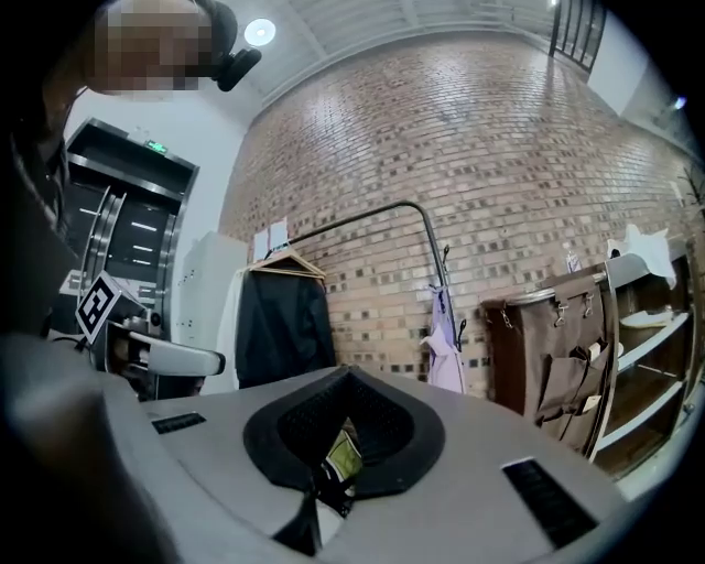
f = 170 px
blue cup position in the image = not found
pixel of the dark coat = (281, 321)
